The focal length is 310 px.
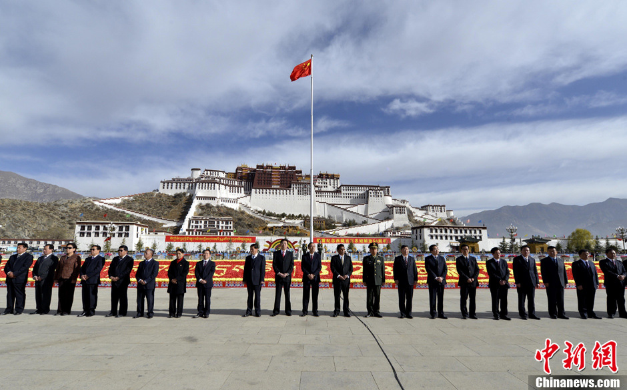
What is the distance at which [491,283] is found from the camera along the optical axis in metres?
8.59

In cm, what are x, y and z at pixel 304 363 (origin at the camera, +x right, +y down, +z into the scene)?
(-13, 248, 454)

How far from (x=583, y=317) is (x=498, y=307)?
1965 mm

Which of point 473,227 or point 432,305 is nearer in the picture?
point 432,305

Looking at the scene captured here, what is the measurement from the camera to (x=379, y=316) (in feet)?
26.9

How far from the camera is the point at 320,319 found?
26.1 feet

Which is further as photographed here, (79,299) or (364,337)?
(79,299)

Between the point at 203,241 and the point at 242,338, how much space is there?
51231 mm

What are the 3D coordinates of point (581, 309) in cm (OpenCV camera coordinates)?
(731, 312, 838)

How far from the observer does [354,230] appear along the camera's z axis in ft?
247

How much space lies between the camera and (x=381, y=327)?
6949 millimetres

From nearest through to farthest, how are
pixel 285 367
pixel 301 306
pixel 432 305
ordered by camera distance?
1. pixel 285 367
2. pixel 432 305
3. pixel 301 306

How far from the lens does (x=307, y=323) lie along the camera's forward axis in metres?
7.45

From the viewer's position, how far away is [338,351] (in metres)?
5.12

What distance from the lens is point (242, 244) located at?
2119 inches

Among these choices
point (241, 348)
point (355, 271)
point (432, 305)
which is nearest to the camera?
point (241, 348)

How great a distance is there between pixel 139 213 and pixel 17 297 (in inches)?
2945

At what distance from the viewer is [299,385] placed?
3715 mm

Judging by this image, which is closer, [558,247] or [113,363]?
[113,363]

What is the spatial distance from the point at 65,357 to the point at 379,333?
549 centimetres

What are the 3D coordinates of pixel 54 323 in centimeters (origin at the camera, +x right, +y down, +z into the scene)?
(-622, 309, 738)

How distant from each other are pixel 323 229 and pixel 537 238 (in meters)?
44.5

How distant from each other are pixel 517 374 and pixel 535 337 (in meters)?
2.69
